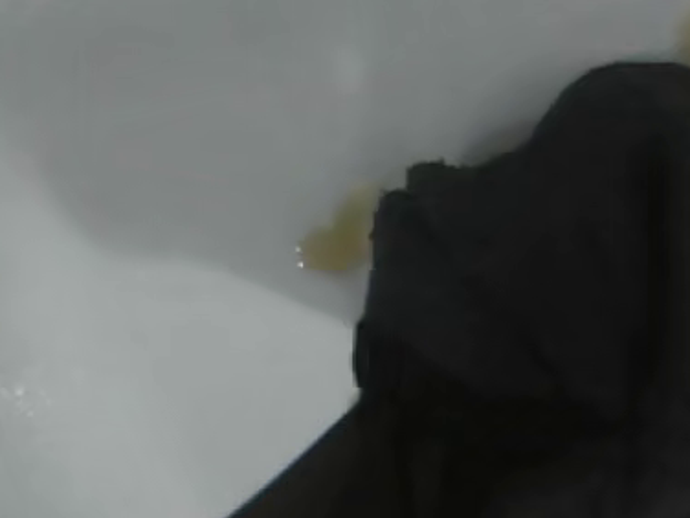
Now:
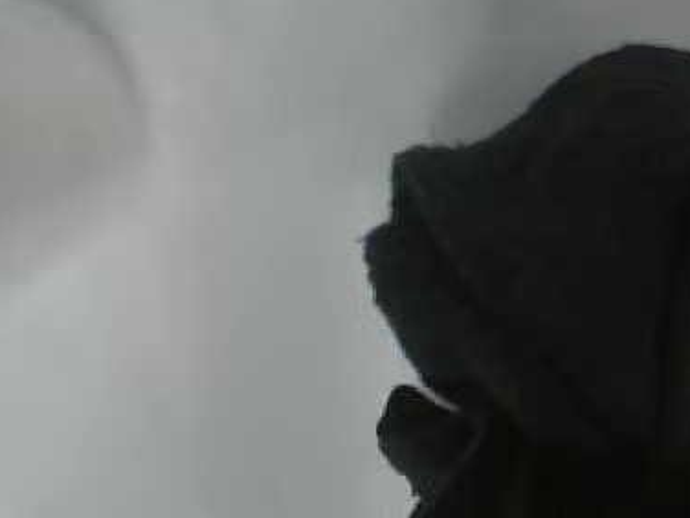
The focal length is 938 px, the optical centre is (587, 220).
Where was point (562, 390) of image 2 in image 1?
moved
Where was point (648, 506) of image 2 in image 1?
moved
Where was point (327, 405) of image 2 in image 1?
out of view
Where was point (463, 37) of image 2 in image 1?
out of view
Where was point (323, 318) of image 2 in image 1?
out of view
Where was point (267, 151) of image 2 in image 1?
out of view
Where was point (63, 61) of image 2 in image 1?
out of view
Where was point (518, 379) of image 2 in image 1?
moved
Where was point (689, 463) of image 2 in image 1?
on the gripper
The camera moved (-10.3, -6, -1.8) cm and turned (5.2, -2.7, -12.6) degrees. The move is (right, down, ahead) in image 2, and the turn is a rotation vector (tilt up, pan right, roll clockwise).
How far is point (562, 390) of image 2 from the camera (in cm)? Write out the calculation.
Match in image 1: it moved, so can't triangulate
Depth by eye ≈ 9.8 cm
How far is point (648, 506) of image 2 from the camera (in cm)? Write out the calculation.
Match in image 1: it moved, so can't triangulate
Depth by eye ≈ 9.7 cm
